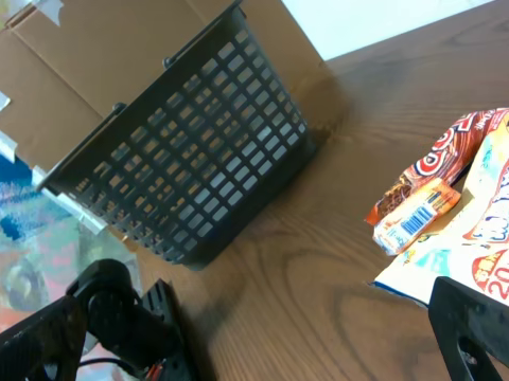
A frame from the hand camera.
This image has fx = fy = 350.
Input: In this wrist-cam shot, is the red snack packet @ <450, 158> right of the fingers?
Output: Yep.
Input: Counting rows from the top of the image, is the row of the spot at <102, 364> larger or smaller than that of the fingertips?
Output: Larger.
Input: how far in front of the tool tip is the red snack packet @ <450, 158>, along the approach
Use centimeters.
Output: 25.0 cm.
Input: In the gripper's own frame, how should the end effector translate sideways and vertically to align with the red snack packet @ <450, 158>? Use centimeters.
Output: 20.1 cm to the right, then 4.1 cm down.
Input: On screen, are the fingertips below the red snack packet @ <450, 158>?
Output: Yep.
